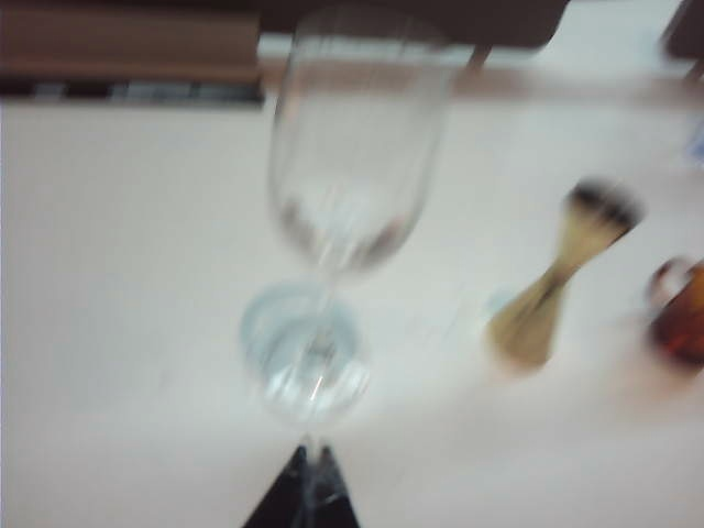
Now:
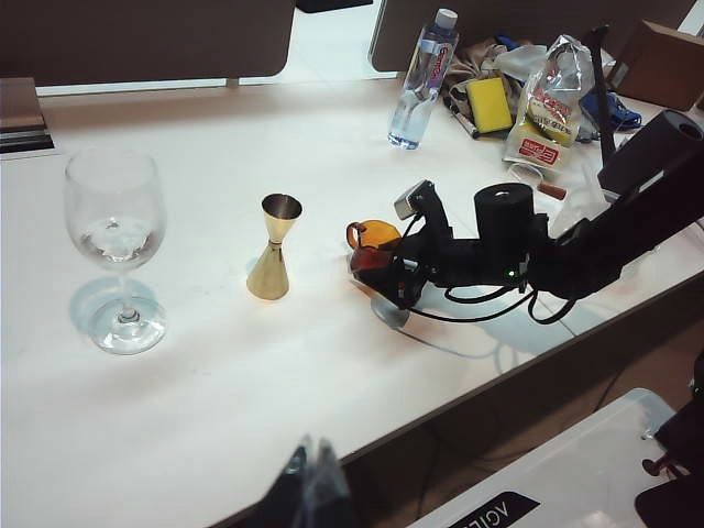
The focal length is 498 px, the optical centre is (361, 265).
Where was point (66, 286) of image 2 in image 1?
[242, 286]
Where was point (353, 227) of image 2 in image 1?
[672, 270]
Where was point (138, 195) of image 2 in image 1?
[403, 128]
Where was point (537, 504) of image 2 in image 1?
out of view
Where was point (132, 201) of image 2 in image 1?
[391, 140]
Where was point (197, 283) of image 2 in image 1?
[416, 314]
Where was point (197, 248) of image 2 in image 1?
[418, 262]
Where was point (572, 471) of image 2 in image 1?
out of view
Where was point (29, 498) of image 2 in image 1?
out of view
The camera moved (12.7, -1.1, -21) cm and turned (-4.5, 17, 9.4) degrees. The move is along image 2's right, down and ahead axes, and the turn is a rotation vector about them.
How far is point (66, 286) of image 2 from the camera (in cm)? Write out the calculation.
Match in image 1: (242, 286)
Lens distortion: small
Corrected for the turn = (242, 286) rotated by (4.5, -17, -9.4) degrees = (72, 282)
Disparity in x = 72 - 66 = 6 px, too small to triangulate
Estimated depth ≈ 54.8 cm
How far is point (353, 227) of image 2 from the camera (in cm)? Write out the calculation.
Match in image 1: (672, 270)
Lens distortion: small
Corrected for the turn = (672, 270) rotated by (4.5, -17, -9.4) degrees = (490, 199)
Disparity in x = 490 - 353 = 137 px
Pixels from centre = 490 - 361 = 129 px
Depth = (focal length × move right - pixels from centre × move ahead) / disparity = (498 × 12.7 - 129 × (-21)) / 137 = (6324.6 - (-2709)) / 137 = 9033.6 / 137 = 65.9 cm
